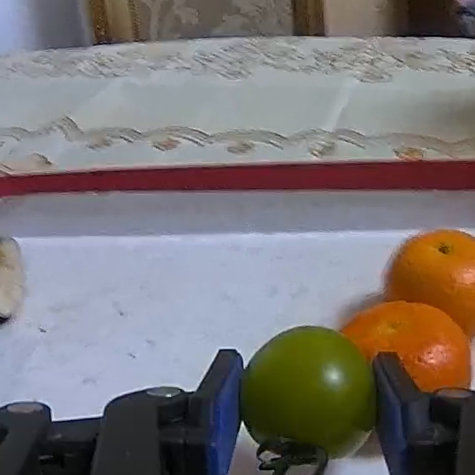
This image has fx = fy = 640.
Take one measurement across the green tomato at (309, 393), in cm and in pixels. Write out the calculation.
Actual span ≈ 2.5 cm
Endpoints: (300, 443), (322, 327)
Span in the image = √((322 - 300)² + (443 - 327)²) = 118 px
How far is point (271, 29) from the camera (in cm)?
107.0
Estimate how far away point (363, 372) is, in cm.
12.7
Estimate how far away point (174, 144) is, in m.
0.410
